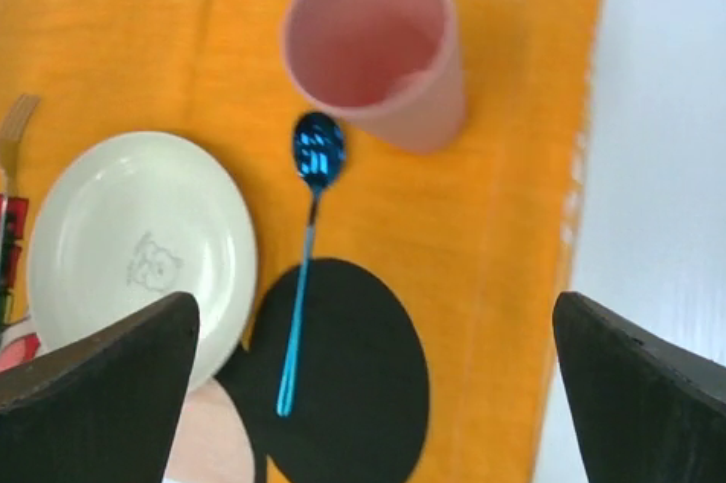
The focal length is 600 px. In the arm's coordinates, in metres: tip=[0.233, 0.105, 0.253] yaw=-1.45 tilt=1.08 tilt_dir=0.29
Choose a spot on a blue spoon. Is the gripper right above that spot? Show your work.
Blue spoon: at (319, 140)
Going straight down, the gripper lands at: (490, 319)
Offset right in the image ≈ -0.108 m
Offset up in the image ≈ 0.118 m
Image right, in the arm's axes = (cos(yaw), sin(yaw)) = (cos(-1.45), sin(-1.45)) = (0.121, -0.993)
Image up, in the arm's axes = (-sin(yaw), cos(yaw)) = (0.993, 0.121)
Move = offset right × image right + offset up × image up = -0.108 × (0.121, -0.993) + 0.118 × (0.993, 0.121) = (0.104, 0.122) m
New position = tip + move = (0.233, 0.105) + (0.104, 0.122) = (0.337, 0.227) m
Distance to move = √(0.104² + 0.122²) = 0.160 m
Lined up (within 0.02 m)? 0.160 ≥ 0.02, so no
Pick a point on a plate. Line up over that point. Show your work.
Plate: at (142, 220)
Going straight down, the gripper lands at: (490, 319)
Offset right in the image ≈ -0.262 m
Offset up in the image ≈ 0.074 m
Image right, in the arm's axes = (cos(yaw), sin(yaw)) = (cos(-1.45), sin(-1.45)) = (0.121, -0.993)
Image up, in the arm's axes = (-sin(yaw), cos(yaw)) = (0.993, 0.121)
Move = offset right × image right + offset up × image up = -0.262 × (0.121, -0.993) + 0.074 × (0.993, 0.121) = (0.042, 0.269) m
New position = tip + move = (0.233, 0.105) + (0.042, 0.269) = (0.275, 0.374) m
Distance to move = √(0.042² + 0.269²) = 0.272 m
Lined up to begin with (within 0.02 m)? 0.272 ≥ 0.02, so no
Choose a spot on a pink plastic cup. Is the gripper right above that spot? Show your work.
Pink plastic cup: at (369, 47)
Going straight down, the gripper lands at: (490, 319)
Offset right in the image ≈ -0.062 m
Offset up in the image ≈ 0.162 m
Image right, in the arm's axes = (cos(yaw), sin(yaw)) = (cos(-1.45), sin(-1.45)) = (0.121, -0.993)
Image up, in the arm's axes = (-sin(yaw), cos(yaw)) = (0.993, 0.121)
Move = offset right × image right + offset up × image up = -0.062 × (0.121, -0.993) + 0.162 × (0.993, 0.121) = (0.153, 0.081) m
New position = tip + move = (0.233, 0.105) + (0.153, 0.081) = (0.386, 0.186) m
Distance to move = √(0.153² + 0.081²) = 0.173 m
Lined up (within 0.02 m)? 0.173 ≥ 0.02, so no
